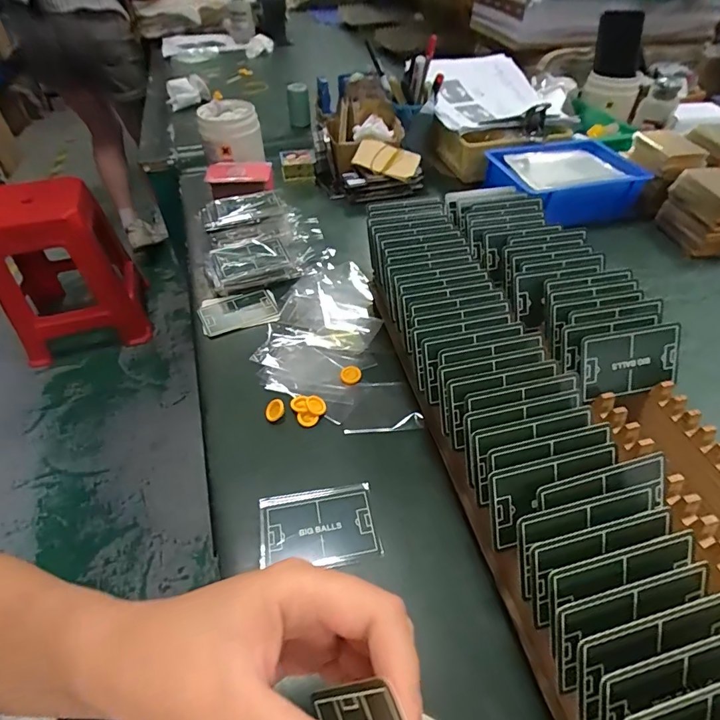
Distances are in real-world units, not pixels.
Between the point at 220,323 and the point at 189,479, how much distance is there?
837 millimetres

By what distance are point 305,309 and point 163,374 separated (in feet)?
3.692

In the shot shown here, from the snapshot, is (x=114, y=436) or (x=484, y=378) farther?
(x=114, y=436)

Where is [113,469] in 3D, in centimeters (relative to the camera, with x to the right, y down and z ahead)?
(-68.2, 30.2, 121.6)

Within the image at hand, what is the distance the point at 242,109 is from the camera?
69.7 centimetres

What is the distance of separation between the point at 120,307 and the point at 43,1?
940mm

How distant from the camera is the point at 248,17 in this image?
132.2 cm

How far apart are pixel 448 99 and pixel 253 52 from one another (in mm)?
811

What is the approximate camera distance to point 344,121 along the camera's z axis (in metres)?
0.719

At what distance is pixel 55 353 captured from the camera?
146.4 centimetres

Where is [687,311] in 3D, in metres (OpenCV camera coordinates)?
(0.373, -0.056, 0.500)

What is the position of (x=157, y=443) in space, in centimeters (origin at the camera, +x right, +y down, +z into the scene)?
(-58.1, 23.9, 126.3)

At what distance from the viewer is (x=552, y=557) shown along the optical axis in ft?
0.940

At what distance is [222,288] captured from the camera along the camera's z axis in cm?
52.1

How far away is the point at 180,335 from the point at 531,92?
4.221 ft

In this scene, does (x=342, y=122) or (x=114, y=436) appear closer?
(x=342, y=122)

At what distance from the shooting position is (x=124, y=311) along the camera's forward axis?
57.70 inches

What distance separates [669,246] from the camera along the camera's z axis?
60.6cm

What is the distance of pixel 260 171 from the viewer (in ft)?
2.128

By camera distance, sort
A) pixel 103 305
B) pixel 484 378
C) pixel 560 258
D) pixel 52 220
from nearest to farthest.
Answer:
pixel 484 378 < pixel 560 258 < pixel 52 220 < pixel 103 305

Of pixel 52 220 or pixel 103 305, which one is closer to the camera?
pixel 52 220

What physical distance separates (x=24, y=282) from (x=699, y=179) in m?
2.040

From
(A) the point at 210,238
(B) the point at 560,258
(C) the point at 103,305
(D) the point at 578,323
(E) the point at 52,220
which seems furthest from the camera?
(C) the point at 103,305
